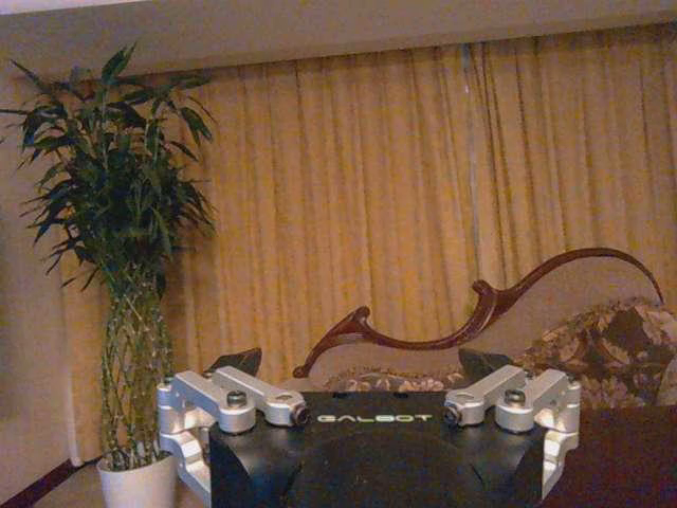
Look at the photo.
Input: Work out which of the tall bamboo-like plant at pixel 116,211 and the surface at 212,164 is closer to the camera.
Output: The tall bamboo-like plant at pixel 116,211 is nearer the lens.
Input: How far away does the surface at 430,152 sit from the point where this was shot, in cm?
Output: The depth is 245.0 centimetres.
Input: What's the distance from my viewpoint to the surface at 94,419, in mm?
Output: 2486 millimetres.
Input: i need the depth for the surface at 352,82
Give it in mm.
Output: 2482 millimetres.
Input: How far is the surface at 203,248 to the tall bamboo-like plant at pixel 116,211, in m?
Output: It's about 0.781 metres.
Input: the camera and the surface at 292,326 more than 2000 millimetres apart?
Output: Yes.
